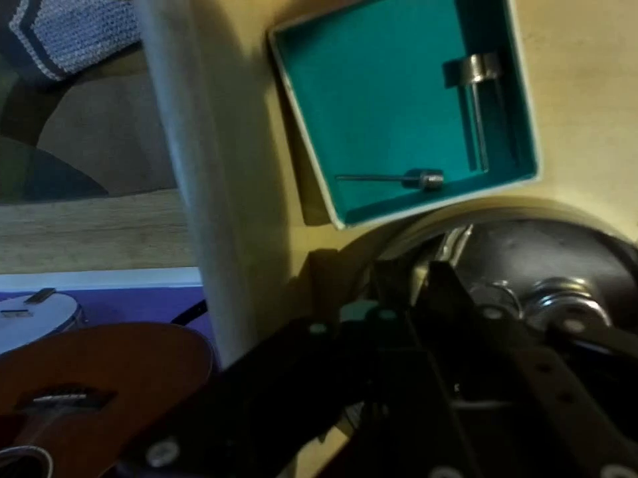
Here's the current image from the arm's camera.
(1) Is the point at (621, 142) in excess of 10 cm from the lens? (Y/N)
Solution: Y
(2) Is the point at (59, 459) in excess of 20 cm from the lens? (Y/N)
Solution: Y
(3) Is the silver bowl seen at (567, 248) in excess of 10 cm from the lens? (Y/N)
Solution: Y
(4) Is the teal-lined box seen at (387, 107) in excess of 13 cm from the lens? (Y/N)
Solution: Y
(5) Is the point at (102, 312) in excess of 66 cm from the lens? (Y/N)
Solution: Y
(6) Is the point at (576, 137) in excess of 40 cm from the lens? (Y/N)
Solution: N
(7) The point at (155, 413) nearer to the lens than the point at (273, 298)? (Y/N)
Solution: N
